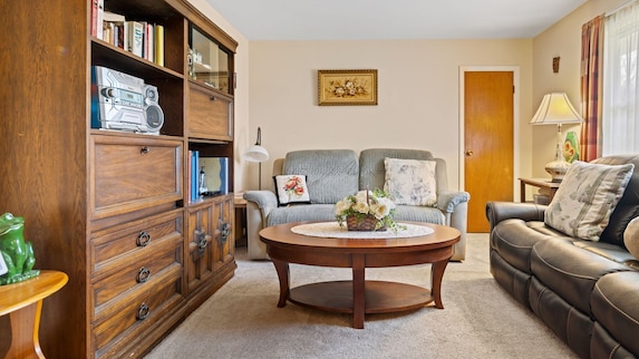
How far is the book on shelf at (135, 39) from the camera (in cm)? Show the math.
Edges: (135, 21), (135, 54)
True size: about 16.6 cm
Size in the image = 54 - 21 = 33 px
Focal length: about 430 px
Distance = focal length * true size / size in the image = 430 * 16.6 / 33 = 216.3 cm
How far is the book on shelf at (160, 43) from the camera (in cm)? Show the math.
Edges: (159, 24), (159, 66)
True size: about 22.7 cm
Size in the image = 66 - 24 = 42 px
Distance = focal length * true size / size in the image = 430 * 22.7 / 42 = 232.4 cm
